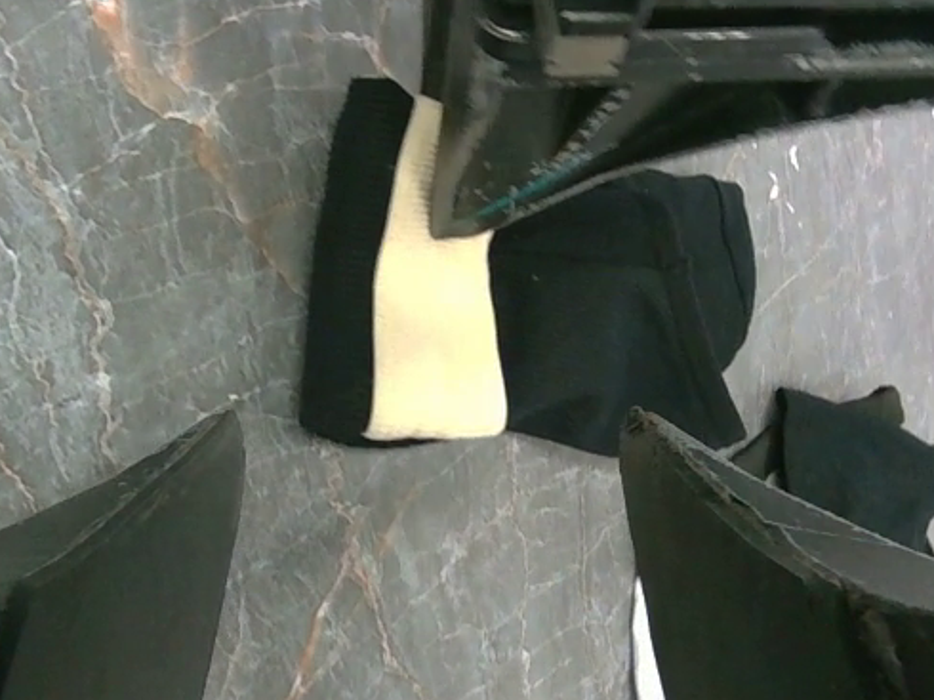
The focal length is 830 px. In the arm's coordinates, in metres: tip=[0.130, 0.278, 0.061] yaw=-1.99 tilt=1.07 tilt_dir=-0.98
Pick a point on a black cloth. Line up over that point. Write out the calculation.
Black cloth: at (839, 452)
Spot straight below the gripper: (270, 402)
Error right in the image ≈ 0.270 m
Error up in the image ≈ -0.043 m
Image right, in the arm's axes = (cos(yaw), sin(yaw)) = (cos(-1.99), sin(-1.99)) = (-0.407, -0.913)
Image up, in the arm's axes = (-sin(yaw), cos(yaw)) = (0.913, -0.407)
Move = error right * image right + error up * image up = 0.270 * (-0.407, -0.913) + (-0.043) * (0.913, -0.407) = (-0.149, -0.229) m
Goal = tip + move = (0.130, 0.278) + (-0.149, -0.229) = (-0.019, 0.049) m
Distance to move = sqrt((-0.149)^2 + (-0.229)^2) = 0.273 m
Lined up before moving (within 0.02 m)? 0.273 >= 0.02, so no
